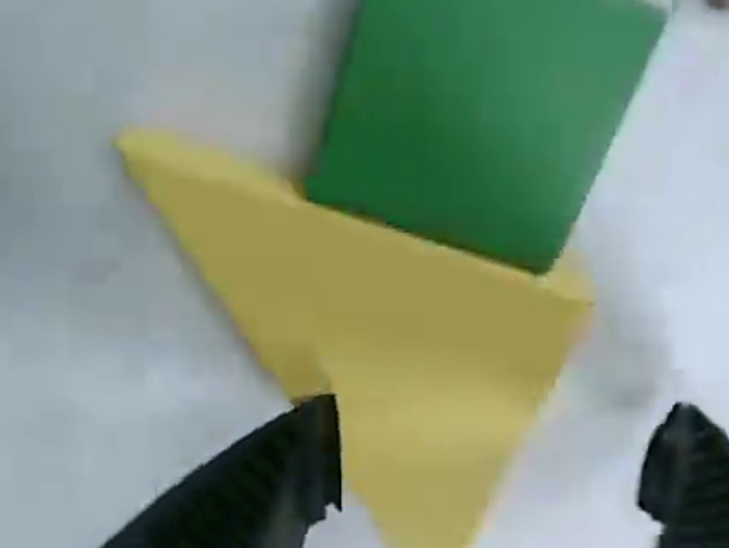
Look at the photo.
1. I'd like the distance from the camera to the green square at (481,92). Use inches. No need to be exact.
4 in
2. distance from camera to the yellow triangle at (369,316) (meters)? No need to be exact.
0.12 m
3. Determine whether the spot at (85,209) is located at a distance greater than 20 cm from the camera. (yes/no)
No
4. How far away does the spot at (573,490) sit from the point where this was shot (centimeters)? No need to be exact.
13 cm
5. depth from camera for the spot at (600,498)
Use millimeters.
127 mm
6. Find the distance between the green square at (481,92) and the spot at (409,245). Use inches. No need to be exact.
1 in
